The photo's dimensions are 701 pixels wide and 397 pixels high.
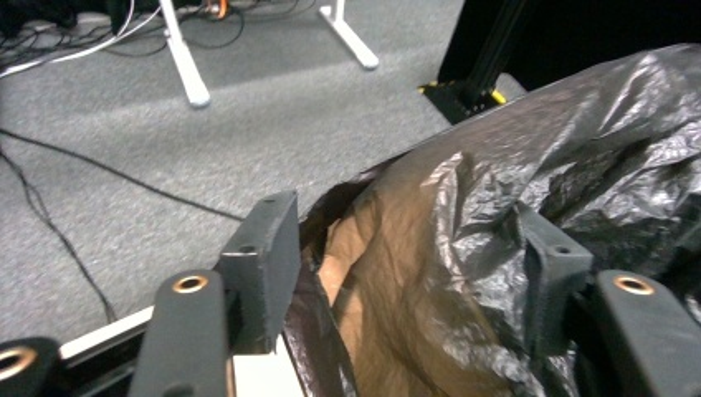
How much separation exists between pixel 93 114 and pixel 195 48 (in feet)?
1.654

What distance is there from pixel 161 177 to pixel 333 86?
756 mm

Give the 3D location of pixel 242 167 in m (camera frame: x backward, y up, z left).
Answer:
(-1.210, 0.106, 0.368)

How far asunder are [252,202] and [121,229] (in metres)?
0.375

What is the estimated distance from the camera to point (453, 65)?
142.3 cm

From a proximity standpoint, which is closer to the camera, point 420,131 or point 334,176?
point 334,176

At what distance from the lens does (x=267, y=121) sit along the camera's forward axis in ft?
4.396

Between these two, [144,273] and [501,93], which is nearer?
[144,273]

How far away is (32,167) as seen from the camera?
110.8cm

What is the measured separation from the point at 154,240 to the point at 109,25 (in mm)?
1087

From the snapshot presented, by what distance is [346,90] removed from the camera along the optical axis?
58.95 inches

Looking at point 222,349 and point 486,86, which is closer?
point 222,349

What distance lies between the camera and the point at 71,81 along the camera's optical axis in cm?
133.2

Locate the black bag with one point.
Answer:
(498, 205)

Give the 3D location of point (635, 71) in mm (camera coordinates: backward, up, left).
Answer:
(-92, 33, -73)

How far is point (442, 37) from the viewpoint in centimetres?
184.2

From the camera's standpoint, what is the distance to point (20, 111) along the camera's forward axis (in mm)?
1224

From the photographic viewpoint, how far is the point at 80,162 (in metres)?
1.140
